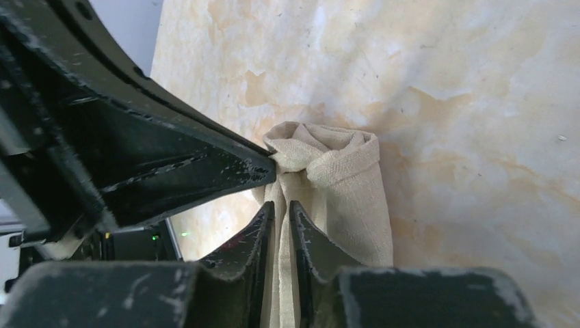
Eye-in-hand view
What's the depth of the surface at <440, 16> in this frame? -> About 4.8 inches.
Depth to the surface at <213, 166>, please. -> About 5.6 inches.
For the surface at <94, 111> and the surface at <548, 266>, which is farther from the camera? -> The surface at <94, 111>.
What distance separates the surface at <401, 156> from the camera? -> About 5.3 inches.
